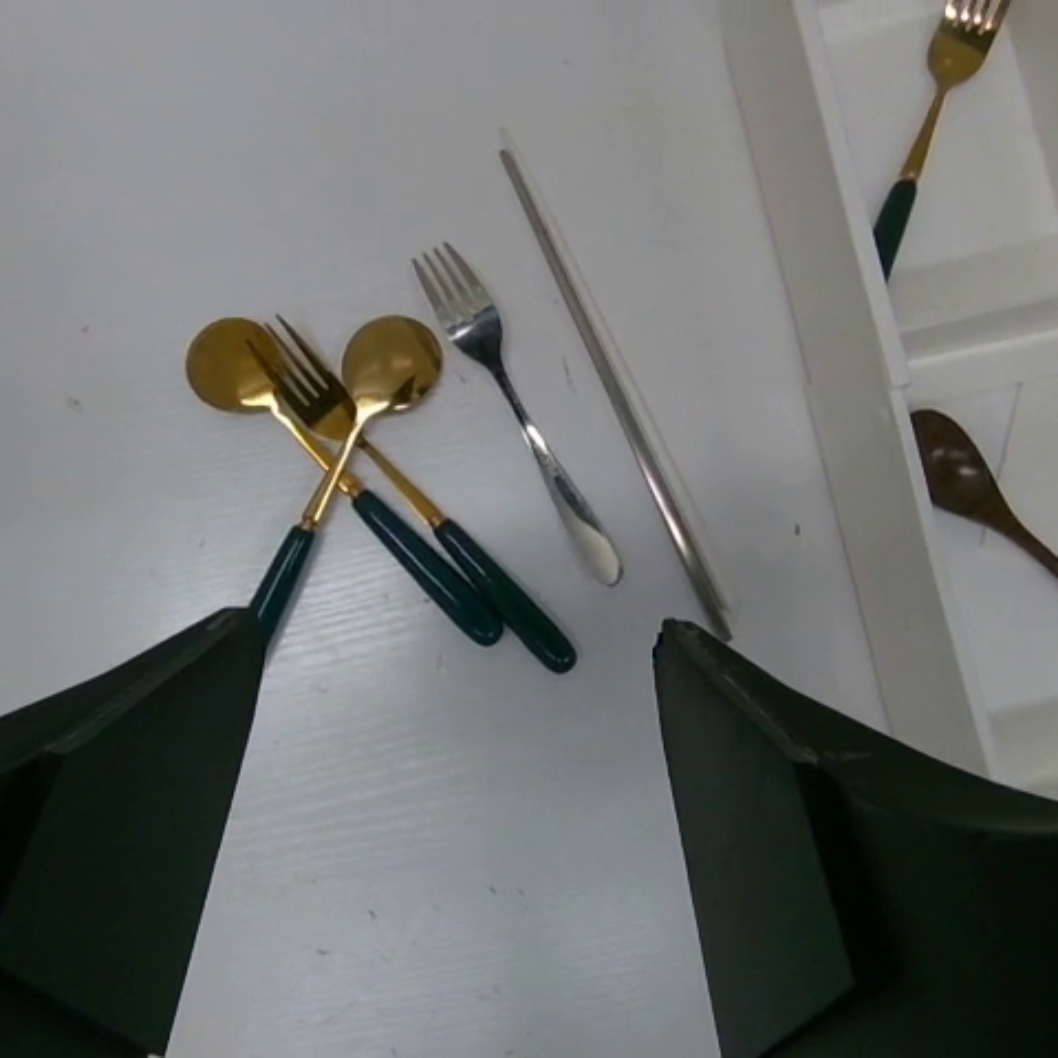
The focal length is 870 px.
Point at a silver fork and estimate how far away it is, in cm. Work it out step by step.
Pixel: (466, 309)
Opposite edges: (434, 249), (600, 580)
Span in the image = sqrt((600 - 434)^2 + (580 - 249)^2) = 370 px
Actual span: about 16.0 cm
Depth = focal length * actual span / span in the image = 870 * 16.0 / 370 = 37.6 cm
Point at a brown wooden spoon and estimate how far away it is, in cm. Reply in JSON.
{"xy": [959, 474], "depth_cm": 35.3}
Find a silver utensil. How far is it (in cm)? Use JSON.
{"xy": [686, 541], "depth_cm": 36.7}
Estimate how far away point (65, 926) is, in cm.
8.4
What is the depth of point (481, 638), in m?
0.360
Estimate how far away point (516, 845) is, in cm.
36.3
